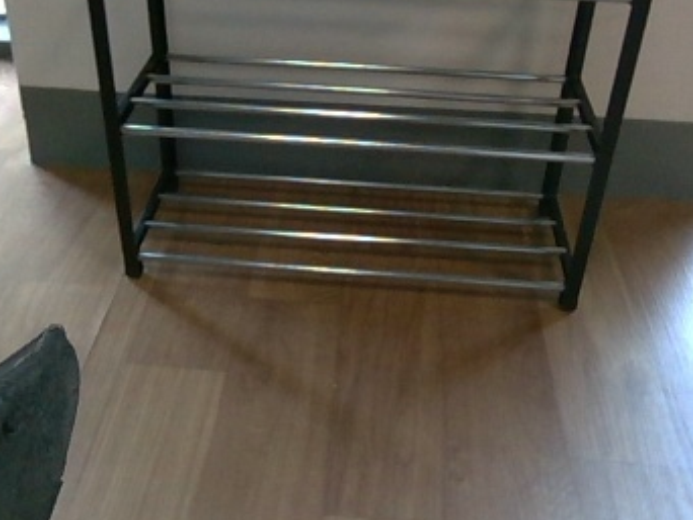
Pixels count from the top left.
The z-distance from the camera to the surface at column 600, row 401 is 80.2 cm.
The z-distance from the camera to the surface at column 88, row 423 is 76.3 cm.
The z-distance from the camera to the surface at column 90, row 217 is 104.5 cm.
